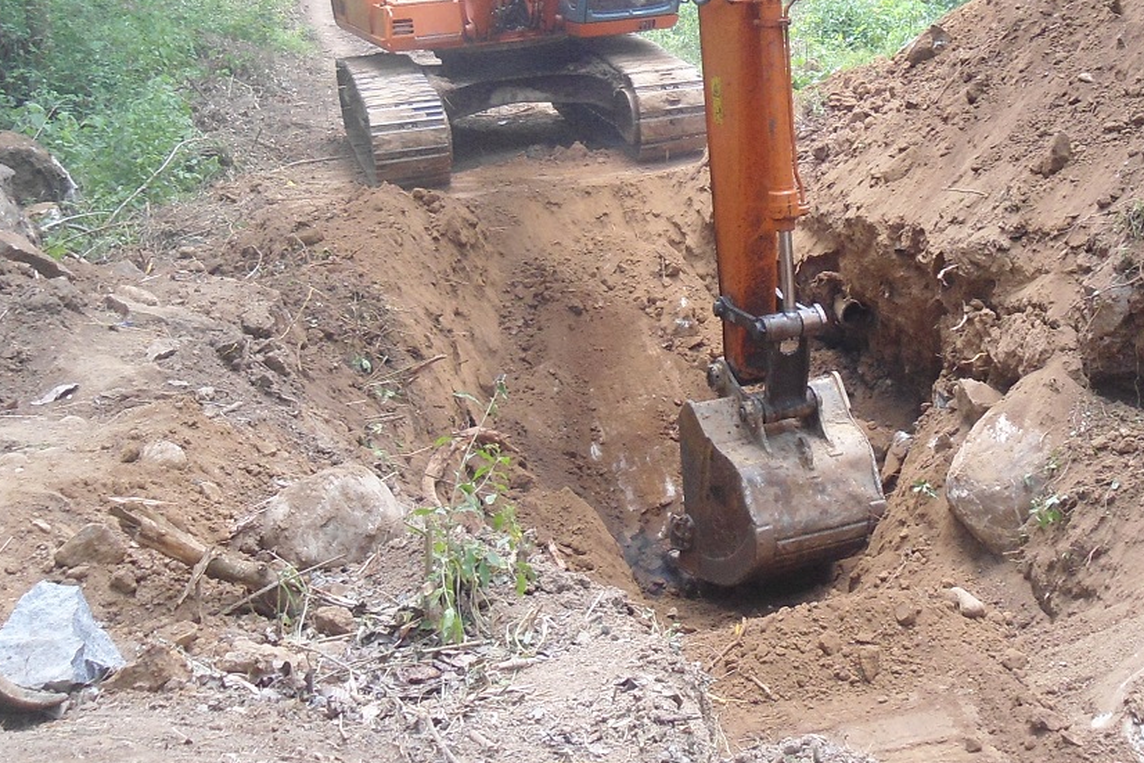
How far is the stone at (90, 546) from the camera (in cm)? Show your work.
Endpoints: (54, 554), (127, 548)
Physical span ≈ 20.7 cm
Span in pixels = √((127 - 54)² + (554 - 548)²) = 73 px
Focal length ≈ 1660 px
Distance = focal length · physical span / span in pixels = 1660 · 20.7 / 73 = 470.7 cm
